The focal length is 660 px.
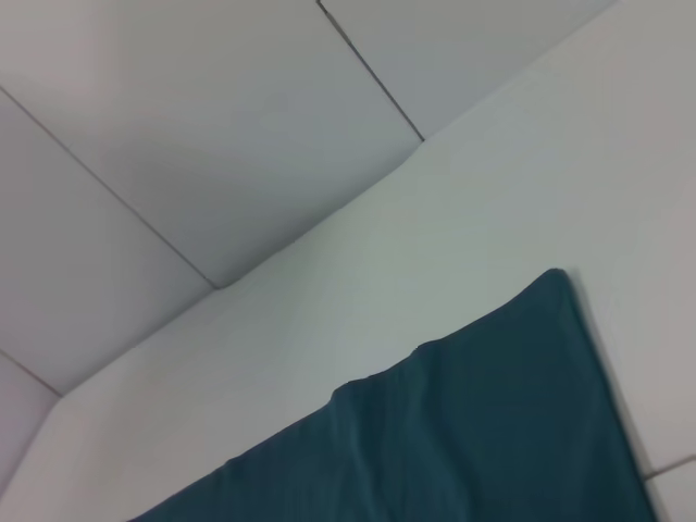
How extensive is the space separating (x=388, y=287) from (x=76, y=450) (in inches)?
21.41

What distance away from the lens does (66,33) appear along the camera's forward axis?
0.812 m

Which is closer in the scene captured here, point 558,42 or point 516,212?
point 516,212

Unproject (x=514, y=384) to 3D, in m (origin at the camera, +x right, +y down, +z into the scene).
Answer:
(0.107, 0.081, 0.440)

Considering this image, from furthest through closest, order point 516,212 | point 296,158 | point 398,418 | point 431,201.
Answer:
point 296,158 > point 431,201 > point 516,212 > point 398,418

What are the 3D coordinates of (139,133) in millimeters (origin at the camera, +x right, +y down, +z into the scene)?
(-283, -172, 877)

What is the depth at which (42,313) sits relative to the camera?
41.69 inches

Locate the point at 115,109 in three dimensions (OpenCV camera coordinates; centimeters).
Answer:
(-30.9, -20.0, 86.1)

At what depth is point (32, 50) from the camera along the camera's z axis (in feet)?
2.720

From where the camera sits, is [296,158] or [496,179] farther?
[296,158]

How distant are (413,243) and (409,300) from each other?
95 mm

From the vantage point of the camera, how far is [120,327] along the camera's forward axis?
3.485 feet

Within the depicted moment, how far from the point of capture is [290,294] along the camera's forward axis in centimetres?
80.3

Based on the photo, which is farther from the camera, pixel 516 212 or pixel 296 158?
pixel 296 158

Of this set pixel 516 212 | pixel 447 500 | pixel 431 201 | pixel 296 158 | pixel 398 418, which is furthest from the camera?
pixel 296 158

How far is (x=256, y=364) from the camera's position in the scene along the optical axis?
0.728 m

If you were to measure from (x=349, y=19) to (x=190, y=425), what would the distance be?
0.499m

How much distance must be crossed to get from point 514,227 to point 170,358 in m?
0.555

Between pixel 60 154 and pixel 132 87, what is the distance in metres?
0.153

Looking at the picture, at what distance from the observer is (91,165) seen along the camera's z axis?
0.910m

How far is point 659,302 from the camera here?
0.409 metres

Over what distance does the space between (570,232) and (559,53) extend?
336 mm

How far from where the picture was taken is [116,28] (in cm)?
80.3
